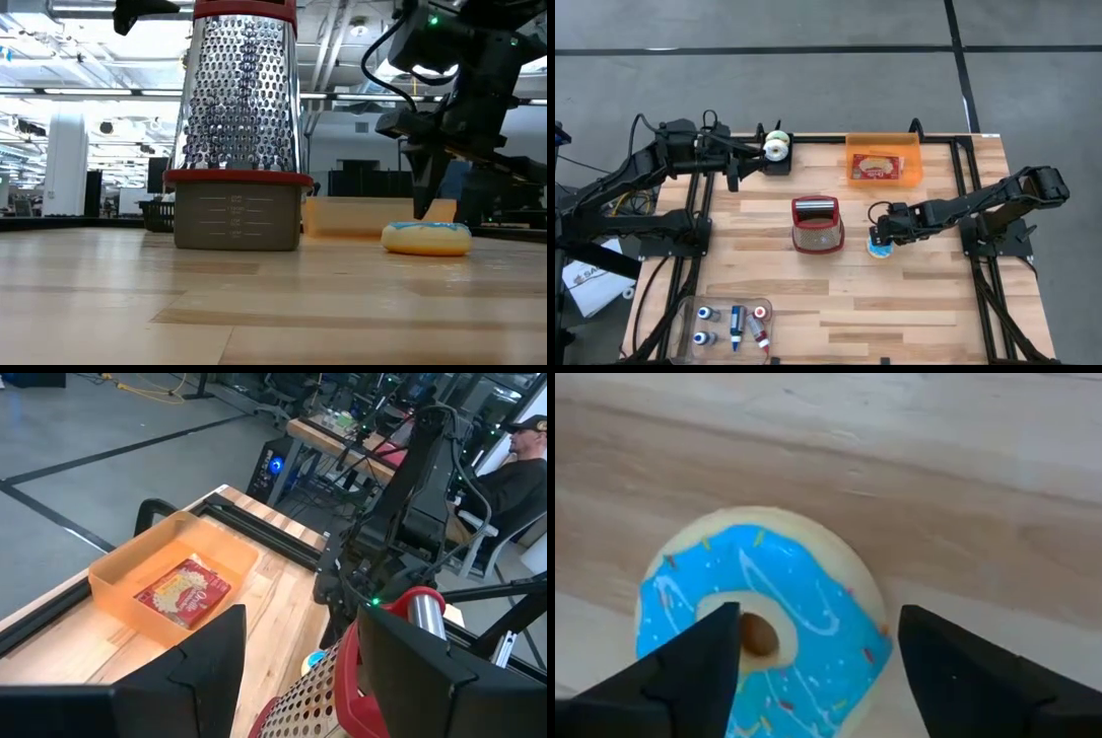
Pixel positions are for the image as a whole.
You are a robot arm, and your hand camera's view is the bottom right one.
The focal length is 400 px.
Before approaching the donut near (758, 636), how far must I move horizontally and vertically to be lined up, in millimeters? Roughly is fine. 18 mm to the left; 11 mm down
Along the gripper's forward direction, how far do the fingertips have left to the donut near (758, 636), in millimeters? Roughly is fine. About 9 mm
